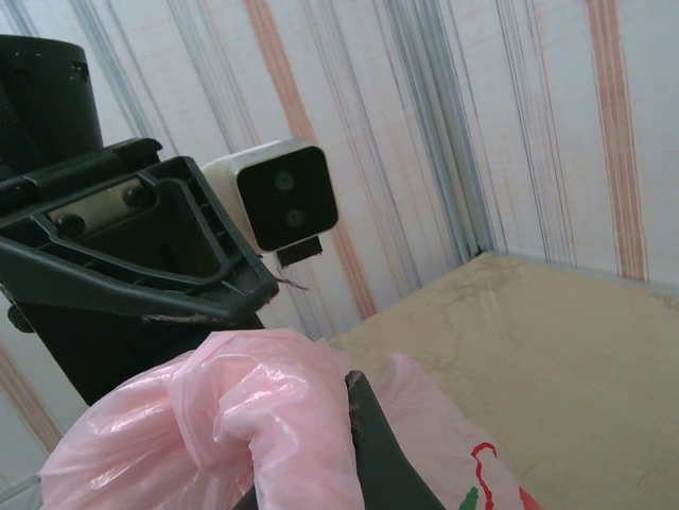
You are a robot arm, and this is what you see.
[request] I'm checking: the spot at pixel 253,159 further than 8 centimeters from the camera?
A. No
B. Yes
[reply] B
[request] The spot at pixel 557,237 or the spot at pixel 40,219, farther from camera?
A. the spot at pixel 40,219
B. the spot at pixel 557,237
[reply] B
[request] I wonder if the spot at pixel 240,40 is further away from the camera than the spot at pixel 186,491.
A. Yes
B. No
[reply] A
